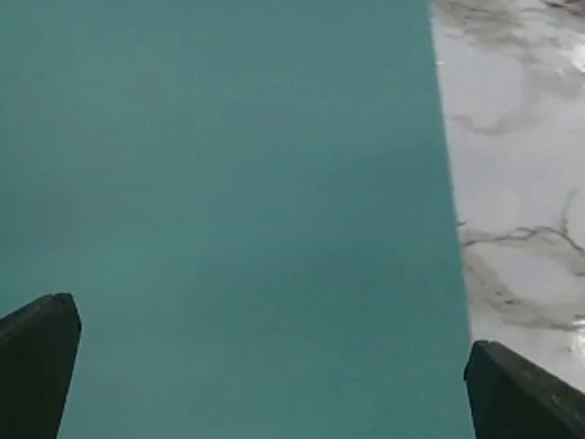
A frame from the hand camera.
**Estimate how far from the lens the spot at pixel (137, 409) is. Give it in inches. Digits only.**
12.9

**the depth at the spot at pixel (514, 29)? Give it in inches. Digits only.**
11.7

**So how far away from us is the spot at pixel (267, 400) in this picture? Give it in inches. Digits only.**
12.7

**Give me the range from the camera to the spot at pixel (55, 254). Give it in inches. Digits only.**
12.7

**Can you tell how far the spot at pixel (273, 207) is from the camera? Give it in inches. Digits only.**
12.3

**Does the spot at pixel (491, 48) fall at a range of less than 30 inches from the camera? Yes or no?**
Yes

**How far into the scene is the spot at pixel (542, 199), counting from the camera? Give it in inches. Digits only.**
11.9

